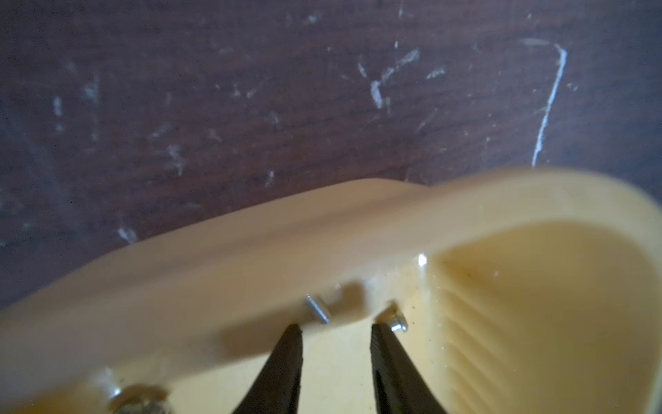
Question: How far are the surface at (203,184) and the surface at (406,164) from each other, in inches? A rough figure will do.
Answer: 3 in

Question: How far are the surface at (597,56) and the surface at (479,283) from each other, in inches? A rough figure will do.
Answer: 4 in

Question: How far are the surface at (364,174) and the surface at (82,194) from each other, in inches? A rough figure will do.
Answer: 4 in

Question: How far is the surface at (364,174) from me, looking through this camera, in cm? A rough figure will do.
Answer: 9 cm

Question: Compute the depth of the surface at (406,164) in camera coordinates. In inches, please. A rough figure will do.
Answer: 4 in

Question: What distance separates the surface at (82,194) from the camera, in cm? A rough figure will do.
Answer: 7 cm

